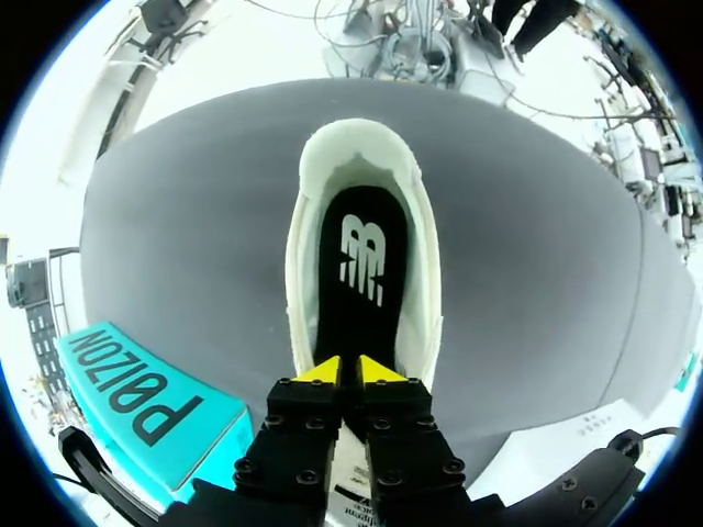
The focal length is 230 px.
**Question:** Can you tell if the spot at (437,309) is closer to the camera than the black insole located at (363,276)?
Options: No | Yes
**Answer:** Yes

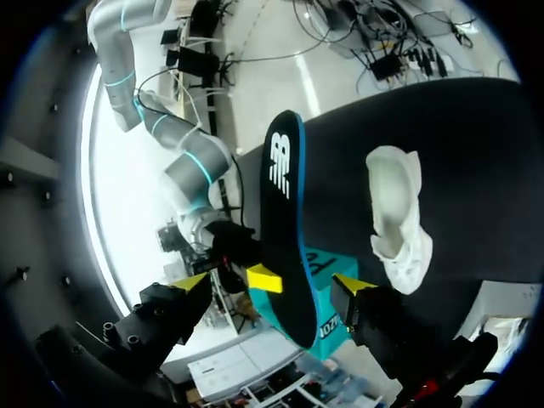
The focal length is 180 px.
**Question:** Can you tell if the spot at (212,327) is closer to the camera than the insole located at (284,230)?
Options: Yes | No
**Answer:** No

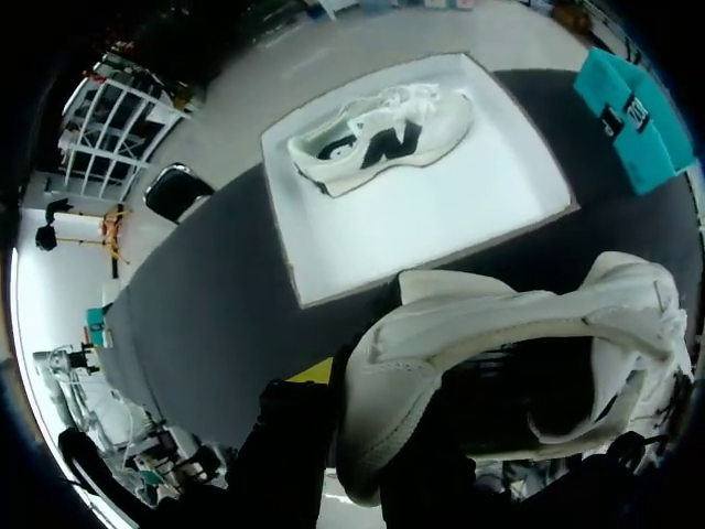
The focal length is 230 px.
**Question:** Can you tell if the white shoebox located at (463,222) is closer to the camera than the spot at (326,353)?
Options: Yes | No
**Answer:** Yes

